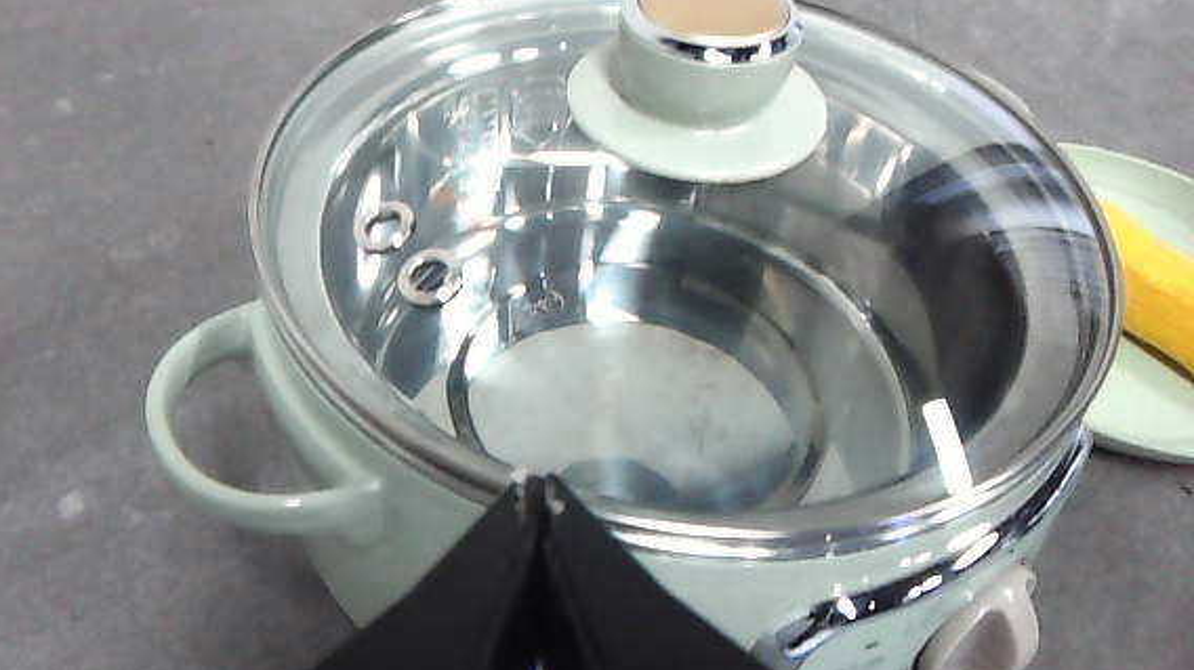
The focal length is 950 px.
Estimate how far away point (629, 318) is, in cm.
40.2
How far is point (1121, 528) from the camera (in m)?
0.37
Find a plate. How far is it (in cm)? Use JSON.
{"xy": [1140, 416], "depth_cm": 40.3}
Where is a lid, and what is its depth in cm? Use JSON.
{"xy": [818, 307], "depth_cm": 36.4}
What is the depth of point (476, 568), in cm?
10.1
